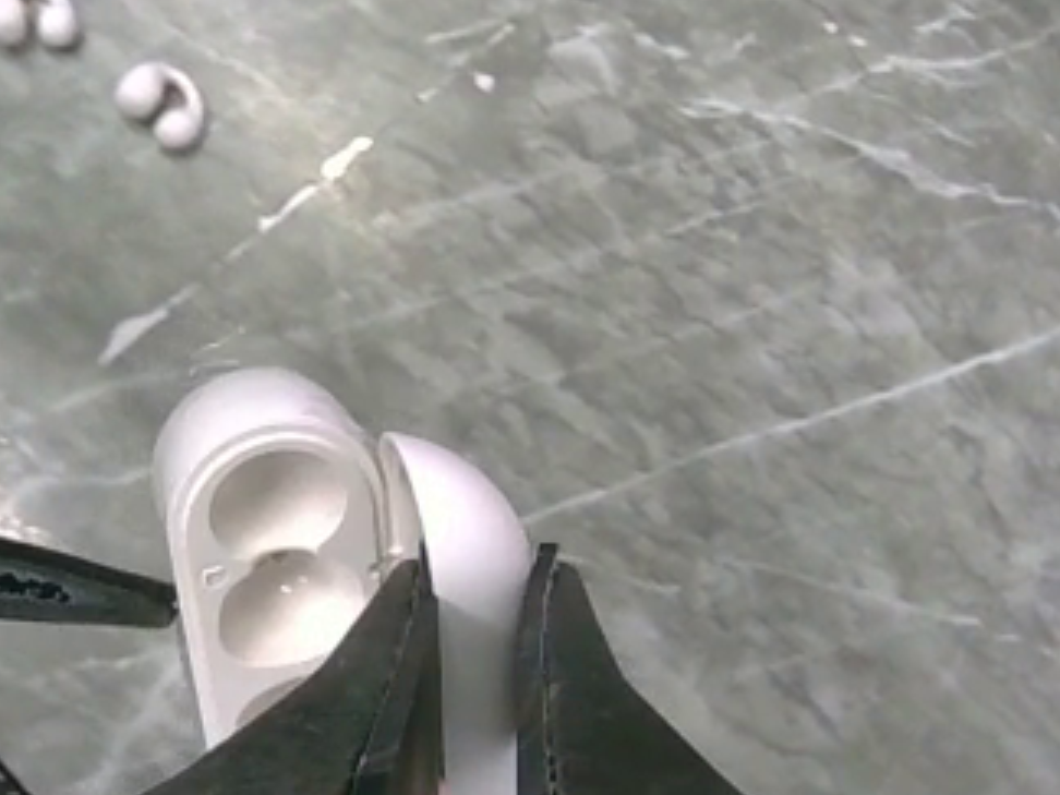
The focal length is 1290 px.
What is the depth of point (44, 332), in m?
0.400
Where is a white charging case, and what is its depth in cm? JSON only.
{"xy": [289, 512], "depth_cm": 14.2}
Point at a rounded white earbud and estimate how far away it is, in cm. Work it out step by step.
Pixel: (158, 96)
Edge pixels: (125, 73), (203, 133)
Span in pixels = √((203 − 125)² + (133 − 73)²) = 98 px
Physical span ≈ 2.9 cm
Depth = focal length × physical span ÷ span in pixels = 1290 × 2.9 ÷ 98 = 38.2 cm
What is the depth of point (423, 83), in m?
0.420
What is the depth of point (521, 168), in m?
0.423
